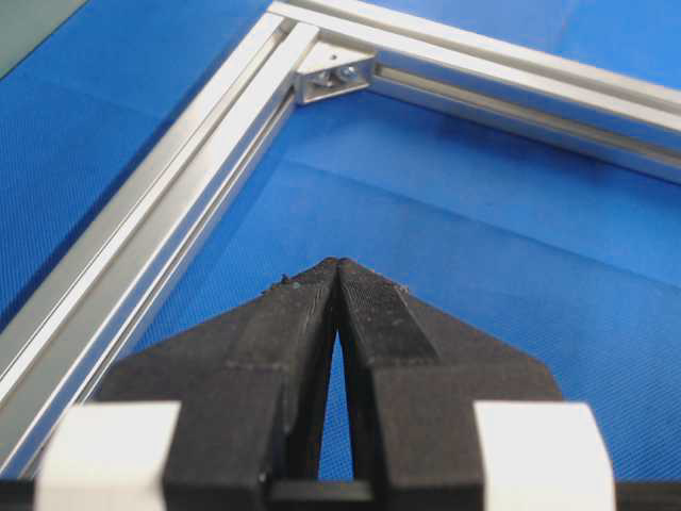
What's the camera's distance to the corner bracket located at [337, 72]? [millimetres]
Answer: ~314 mm
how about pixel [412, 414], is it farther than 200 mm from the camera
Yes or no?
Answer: no
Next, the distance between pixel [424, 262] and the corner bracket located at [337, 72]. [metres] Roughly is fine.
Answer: ~0.10 m
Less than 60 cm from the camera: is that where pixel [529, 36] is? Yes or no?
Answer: yes
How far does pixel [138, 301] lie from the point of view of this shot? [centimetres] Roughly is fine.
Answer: ~24 cm
